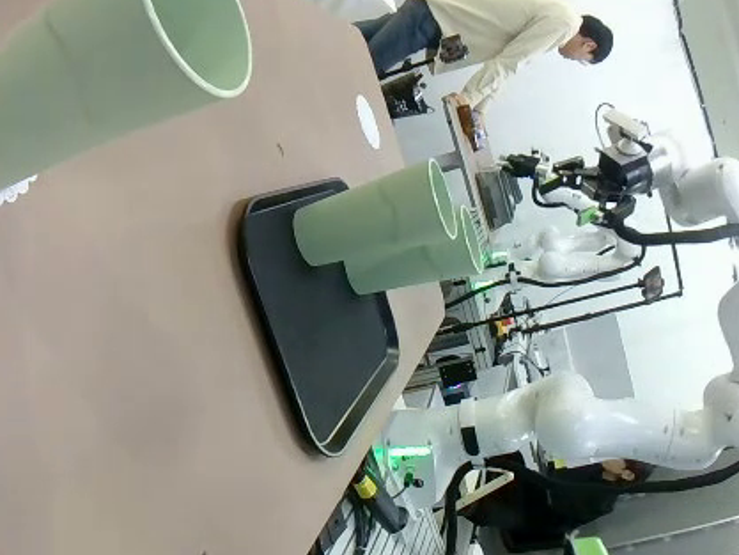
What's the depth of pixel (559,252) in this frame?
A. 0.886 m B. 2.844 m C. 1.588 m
B. 2.844 m
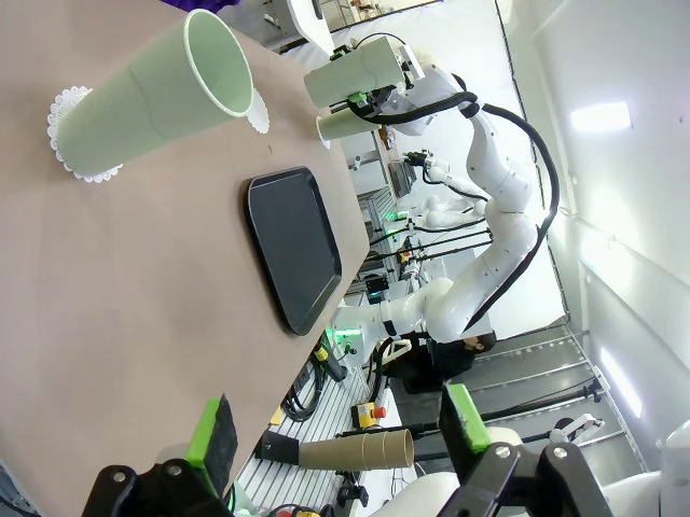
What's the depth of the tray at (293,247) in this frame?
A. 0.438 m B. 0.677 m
B. 0.677 m
